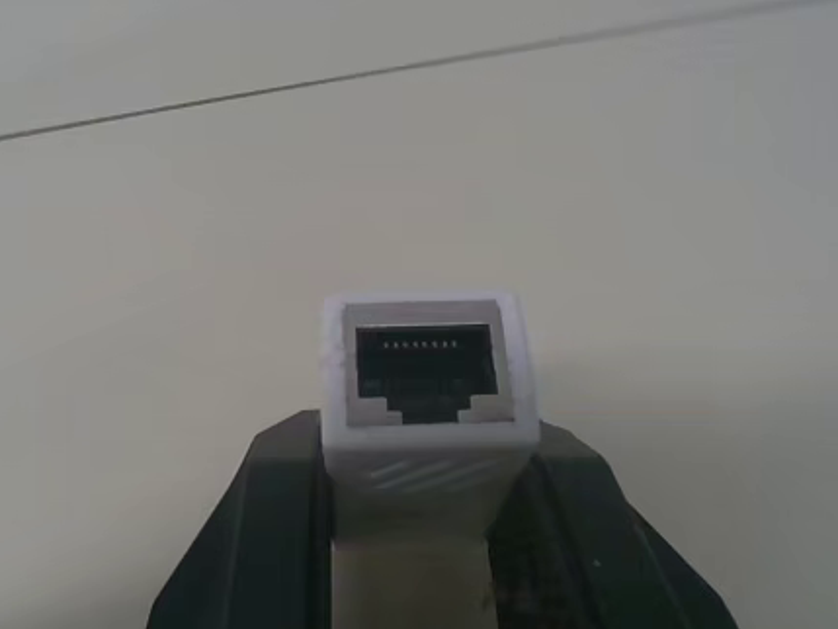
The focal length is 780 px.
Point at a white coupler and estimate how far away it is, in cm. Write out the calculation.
Position in the image: (422, 366)
Opposite edges: (321, 419), (537, 412)
Span in the image = √((537 − 321)² + (419 − 412)²) = 216 px
Real span ≈ 2.1 cm
Depth = focal length × real span / span in the image = 780 × 2.1 / 216 = 7.6 cm
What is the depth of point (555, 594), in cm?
6.8
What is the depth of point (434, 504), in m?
0.09
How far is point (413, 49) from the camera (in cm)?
16.8
